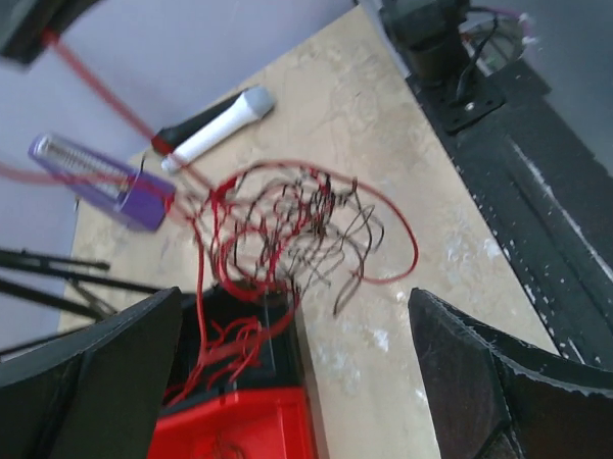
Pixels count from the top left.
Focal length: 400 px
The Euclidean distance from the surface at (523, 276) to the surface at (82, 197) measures 0.64 meters.
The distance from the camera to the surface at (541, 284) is 0.34 meters.
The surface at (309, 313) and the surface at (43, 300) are 0.34 meters apart.
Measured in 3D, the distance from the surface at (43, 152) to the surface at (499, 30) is 0.63 meters.
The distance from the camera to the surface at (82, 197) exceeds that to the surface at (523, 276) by 0.30 meters.
